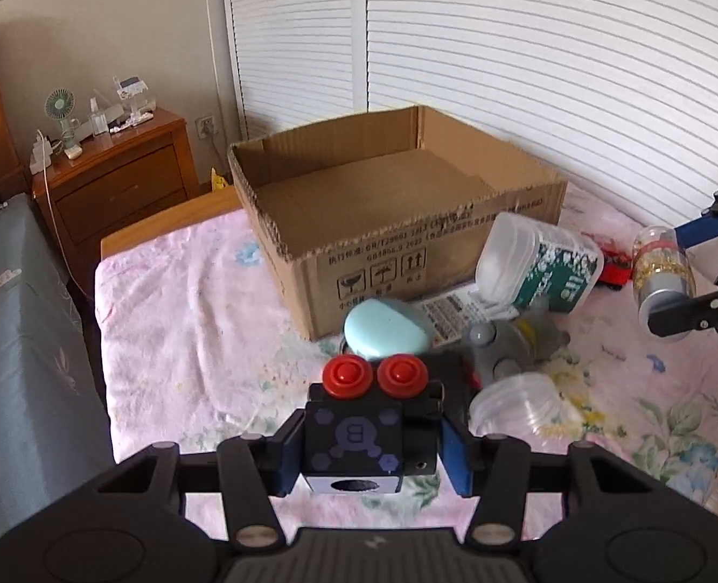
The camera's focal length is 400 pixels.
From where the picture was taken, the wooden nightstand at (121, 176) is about 0.938 m away.
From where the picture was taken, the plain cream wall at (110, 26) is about 0.935 m away.
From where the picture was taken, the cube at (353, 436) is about 0.129 m away.
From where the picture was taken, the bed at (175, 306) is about 0.326 m away.
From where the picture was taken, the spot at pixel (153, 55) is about 1.114 m away.
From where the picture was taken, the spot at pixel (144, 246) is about 0.394 m away.
